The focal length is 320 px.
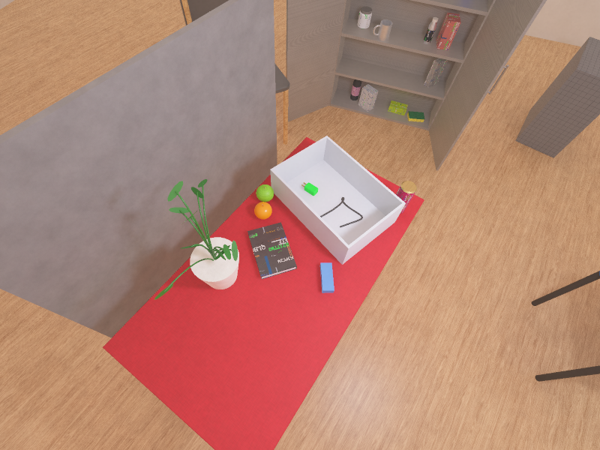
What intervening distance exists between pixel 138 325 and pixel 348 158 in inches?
33.56

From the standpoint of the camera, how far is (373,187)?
112.1 centimetres

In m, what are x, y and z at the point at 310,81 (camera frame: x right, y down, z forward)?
(0.067, -0.952, 2.143)

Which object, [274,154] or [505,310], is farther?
[505,310]

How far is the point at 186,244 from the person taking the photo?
130.7cm

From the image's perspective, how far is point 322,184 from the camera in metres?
1.215

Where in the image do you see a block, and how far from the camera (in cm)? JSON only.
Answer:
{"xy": [327, 278], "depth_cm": 100.7}

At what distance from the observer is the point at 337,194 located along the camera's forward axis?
1.195m

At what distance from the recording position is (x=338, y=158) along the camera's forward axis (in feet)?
3.907

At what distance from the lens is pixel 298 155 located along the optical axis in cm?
113.5

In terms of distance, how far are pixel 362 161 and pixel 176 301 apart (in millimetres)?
1582

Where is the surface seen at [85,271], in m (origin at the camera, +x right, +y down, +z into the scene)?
(-0.613, 0.132, 0.922)

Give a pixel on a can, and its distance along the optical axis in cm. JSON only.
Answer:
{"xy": [406, 192], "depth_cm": 105.4}

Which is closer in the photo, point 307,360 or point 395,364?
point 307,360

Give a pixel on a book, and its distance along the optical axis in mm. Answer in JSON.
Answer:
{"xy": [271, 250], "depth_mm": 1049}

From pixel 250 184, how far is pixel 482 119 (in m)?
1.958

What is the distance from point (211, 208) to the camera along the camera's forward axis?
4.367 ft

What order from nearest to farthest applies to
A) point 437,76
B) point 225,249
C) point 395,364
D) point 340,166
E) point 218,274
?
point 225,249 → point 218,274 → point 340,166 → point 395,364 → point 437,76

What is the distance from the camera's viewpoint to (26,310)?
1.585m

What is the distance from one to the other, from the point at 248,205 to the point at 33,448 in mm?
1337
